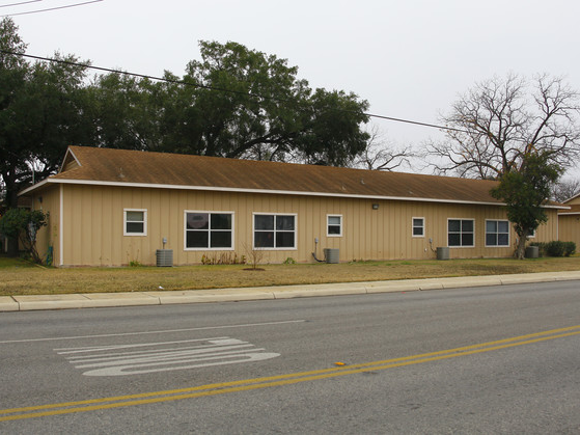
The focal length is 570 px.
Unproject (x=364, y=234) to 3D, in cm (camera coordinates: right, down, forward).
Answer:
(357, 79, 2741)

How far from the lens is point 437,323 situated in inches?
415

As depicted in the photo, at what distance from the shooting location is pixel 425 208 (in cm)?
2953

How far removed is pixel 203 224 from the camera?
23.3 meters

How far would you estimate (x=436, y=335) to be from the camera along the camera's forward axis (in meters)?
9.23

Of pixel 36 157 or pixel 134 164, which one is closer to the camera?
pixel 134 164

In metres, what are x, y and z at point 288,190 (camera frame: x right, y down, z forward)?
(-0.05, -1.18, 24.94)

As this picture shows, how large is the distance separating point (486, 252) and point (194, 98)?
2182cm

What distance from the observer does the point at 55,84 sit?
31267mm

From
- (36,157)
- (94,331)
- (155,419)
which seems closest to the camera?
(155,419)

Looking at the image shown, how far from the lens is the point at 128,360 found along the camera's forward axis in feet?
23.4

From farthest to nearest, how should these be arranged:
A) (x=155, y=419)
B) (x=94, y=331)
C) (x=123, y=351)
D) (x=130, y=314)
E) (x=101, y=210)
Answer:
1. (x=101, y=210)
2. (x=130, y=314)
3. (x=94, y=331)
4. (x=123, y=351)
5. (x=155, y=419)

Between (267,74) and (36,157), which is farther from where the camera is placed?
(267,74)

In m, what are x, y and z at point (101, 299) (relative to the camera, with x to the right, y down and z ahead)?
(-4.34, 1.88, 13.05)

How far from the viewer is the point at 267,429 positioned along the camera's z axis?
4731 mm

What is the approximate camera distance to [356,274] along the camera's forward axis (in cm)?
2027

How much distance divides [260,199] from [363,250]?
19.7ft

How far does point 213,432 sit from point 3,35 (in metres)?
33.4

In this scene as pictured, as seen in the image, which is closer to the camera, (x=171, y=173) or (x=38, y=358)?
(x=38, y=358)

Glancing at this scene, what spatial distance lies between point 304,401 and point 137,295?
9.31 meters

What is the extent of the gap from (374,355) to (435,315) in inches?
173

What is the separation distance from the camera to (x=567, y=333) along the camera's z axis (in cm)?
946

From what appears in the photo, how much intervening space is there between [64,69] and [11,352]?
28.4 m
